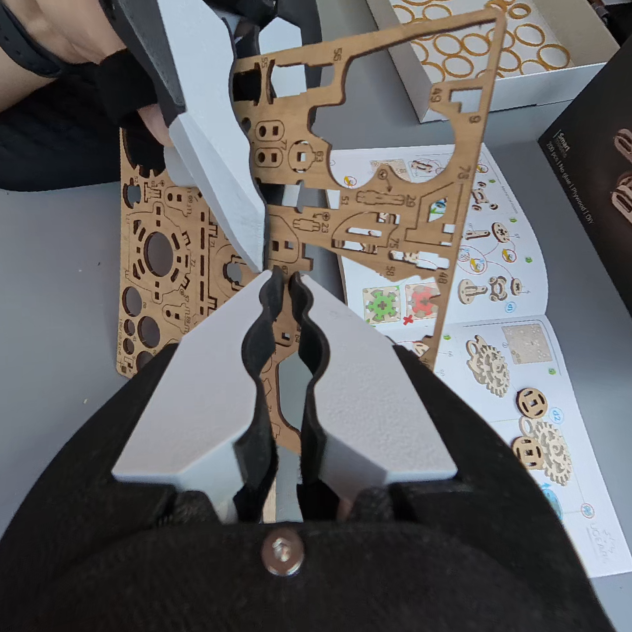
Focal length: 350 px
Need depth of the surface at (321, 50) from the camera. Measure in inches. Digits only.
4.4
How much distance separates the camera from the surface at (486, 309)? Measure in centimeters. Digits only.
25.3
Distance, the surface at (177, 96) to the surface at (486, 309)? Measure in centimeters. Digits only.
22.5
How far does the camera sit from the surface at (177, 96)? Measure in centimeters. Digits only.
11.3
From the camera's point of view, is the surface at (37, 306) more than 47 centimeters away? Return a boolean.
false
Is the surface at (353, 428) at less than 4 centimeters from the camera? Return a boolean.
false
